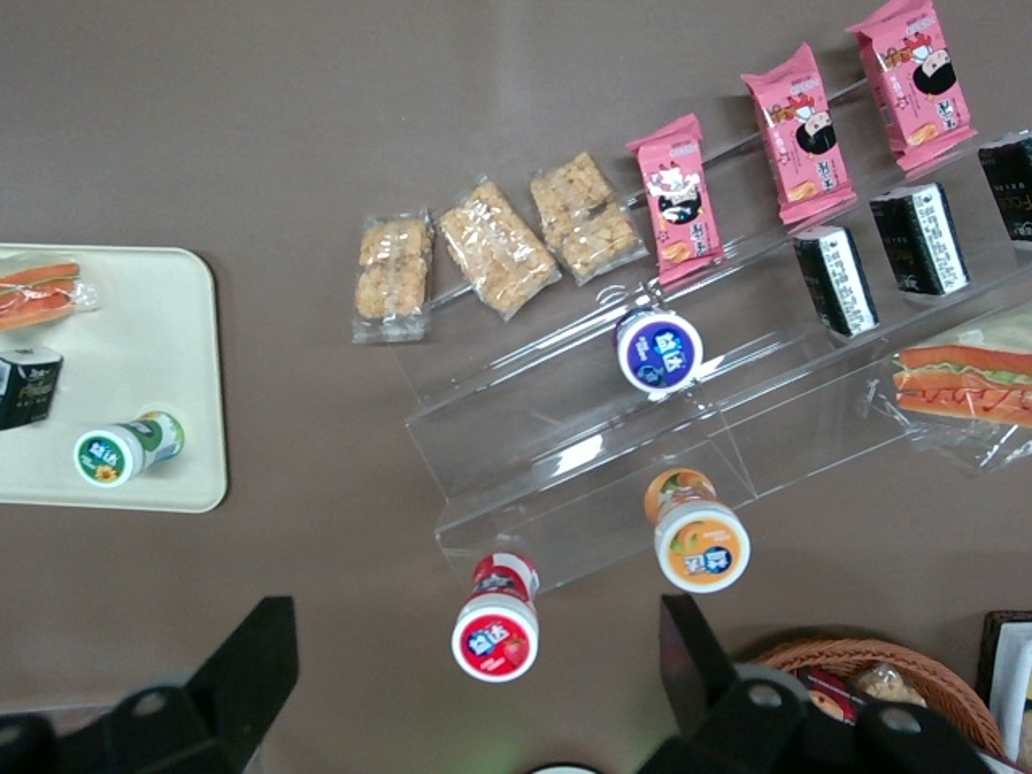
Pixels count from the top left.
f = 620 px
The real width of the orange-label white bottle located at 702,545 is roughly 2.0 in.
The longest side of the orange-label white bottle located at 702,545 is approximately 3.5 in.
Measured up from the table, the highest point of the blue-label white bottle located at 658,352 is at 6.8 in.
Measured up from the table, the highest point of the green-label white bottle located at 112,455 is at 3.6 in.
